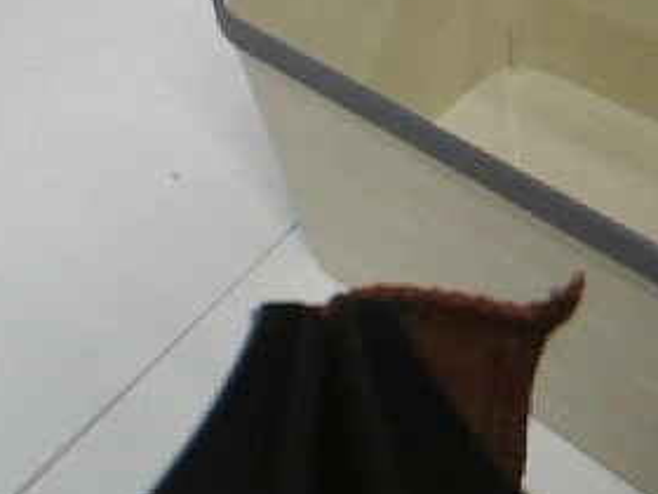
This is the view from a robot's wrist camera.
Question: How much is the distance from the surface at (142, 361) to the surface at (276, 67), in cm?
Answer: about 22.3 cm

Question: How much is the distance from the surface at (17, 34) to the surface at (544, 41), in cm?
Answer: about 41.5 cm

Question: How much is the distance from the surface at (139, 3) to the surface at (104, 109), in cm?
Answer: about 11.9 cm

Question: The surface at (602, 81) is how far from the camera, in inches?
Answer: about 29.4 in

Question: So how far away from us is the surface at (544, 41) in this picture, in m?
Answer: about 0.758 m

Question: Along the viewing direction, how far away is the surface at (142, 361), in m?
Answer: about 0.684 m

